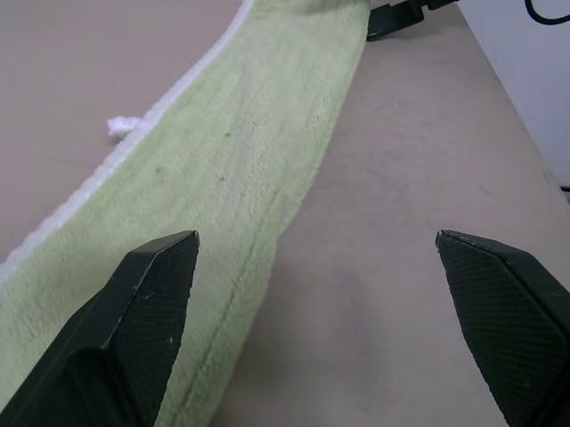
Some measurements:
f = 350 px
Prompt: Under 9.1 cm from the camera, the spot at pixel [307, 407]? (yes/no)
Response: No

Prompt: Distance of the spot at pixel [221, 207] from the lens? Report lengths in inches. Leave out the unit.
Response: 6.5

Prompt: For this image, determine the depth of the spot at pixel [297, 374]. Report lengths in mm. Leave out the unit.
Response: 132

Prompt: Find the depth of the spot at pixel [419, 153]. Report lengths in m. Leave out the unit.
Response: 0.213

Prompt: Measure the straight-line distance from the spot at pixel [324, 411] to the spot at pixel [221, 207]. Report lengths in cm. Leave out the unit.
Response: 9.5

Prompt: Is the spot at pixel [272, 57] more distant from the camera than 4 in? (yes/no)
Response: Yes

